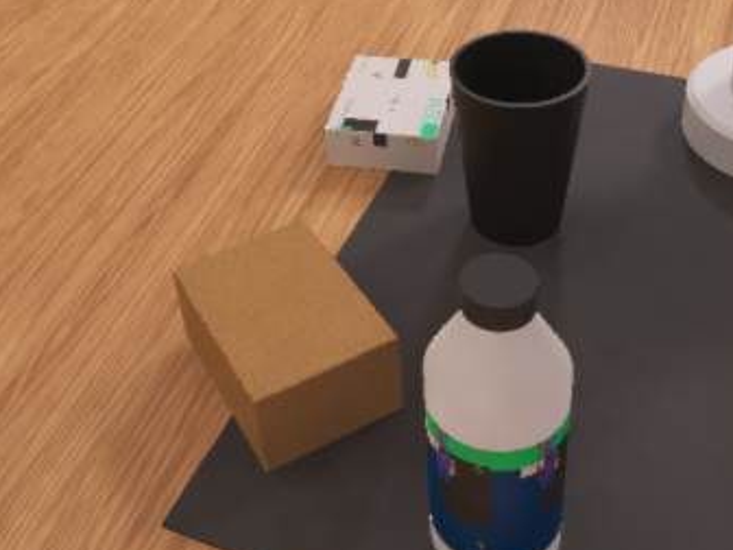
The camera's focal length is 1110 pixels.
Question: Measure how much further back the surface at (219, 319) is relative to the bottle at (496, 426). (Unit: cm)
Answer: 13.0 centimeters.

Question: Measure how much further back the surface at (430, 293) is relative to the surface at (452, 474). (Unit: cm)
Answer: 17.8 centimeters.

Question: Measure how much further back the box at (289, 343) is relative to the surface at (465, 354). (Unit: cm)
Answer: 11.8 centimeters.

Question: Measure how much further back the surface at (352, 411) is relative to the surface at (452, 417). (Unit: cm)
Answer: 12.4 centimeters.

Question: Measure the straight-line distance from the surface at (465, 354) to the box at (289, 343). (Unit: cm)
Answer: 14.1 centimeters.

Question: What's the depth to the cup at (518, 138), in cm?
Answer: 60.7 centimeters.

